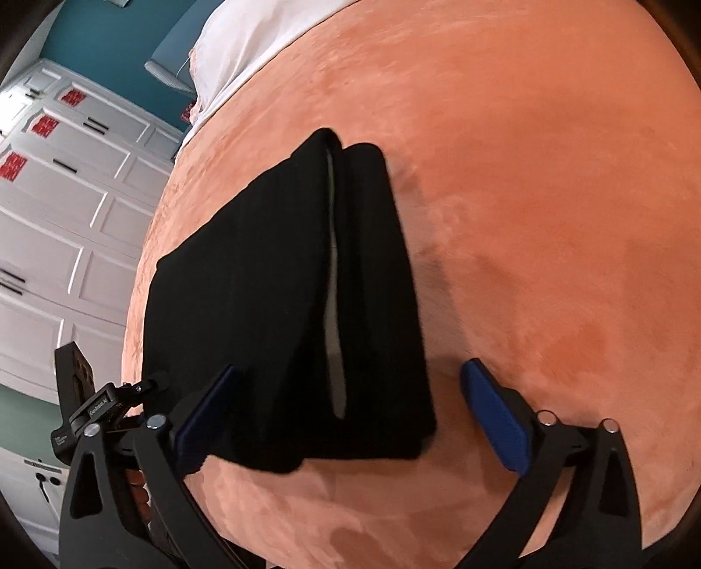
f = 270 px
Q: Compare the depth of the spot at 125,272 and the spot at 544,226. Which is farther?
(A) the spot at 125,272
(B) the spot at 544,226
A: A
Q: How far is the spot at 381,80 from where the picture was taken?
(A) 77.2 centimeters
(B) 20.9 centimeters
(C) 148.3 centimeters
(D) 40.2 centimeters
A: B
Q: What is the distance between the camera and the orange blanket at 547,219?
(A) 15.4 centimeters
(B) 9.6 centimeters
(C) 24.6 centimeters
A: B
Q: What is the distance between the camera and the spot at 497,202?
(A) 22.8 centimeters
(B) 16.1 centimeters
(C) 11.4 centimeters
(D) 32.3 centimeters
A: C
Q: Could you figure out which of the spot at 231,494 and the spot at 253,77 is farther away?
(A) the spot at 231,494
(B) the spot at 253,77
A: B
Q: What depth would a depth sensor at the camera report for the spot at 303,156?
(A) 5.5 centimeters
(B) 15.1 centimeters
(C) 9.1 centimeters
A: B
